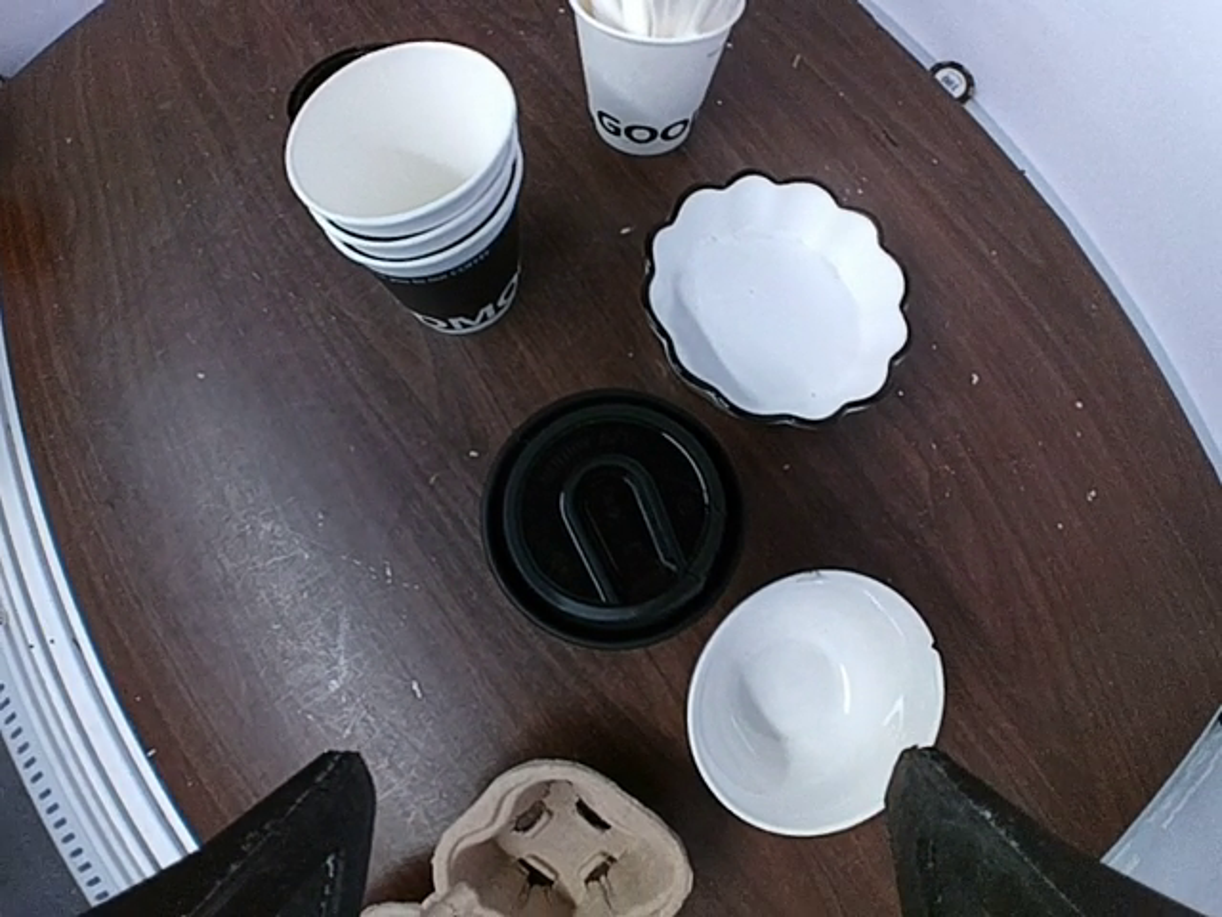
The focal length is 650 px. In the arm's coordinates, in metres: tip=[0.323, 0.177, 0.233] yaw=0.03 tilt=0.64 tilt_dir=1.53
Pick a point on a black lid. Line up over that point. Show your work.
Black lid: pixel (613, 511)
Where the gripper would land: (604, 667)
Gap right in the image ≈ 0.001 m
Gap up in the image ≈ 0.061 m
Image right, in the arm's axes = (cos(yaw), sin(yaw)) = (cos(0.03), sin(0.03)) = (1.000, 0.030)
Image up, in the arm's axes = (-sin(yaw), cos(yaw)) = (-0.030, 1.000)
Move = gap right × image right + gap up × image up = 0.001 × (1.000, 0.030) + 0.061 × (-0.030, 1.000) = (-0.001, 0.061) m
Goal = tip + move = (0.323, 0.177) + (-0.001, 0.061) = (0.322, 0.238) m
Length of the move = √((-0.001)² + 0.061²) = 0.061 m
Already lined up (within 0.02 m)? 0.061 ≥ 0.02, so no
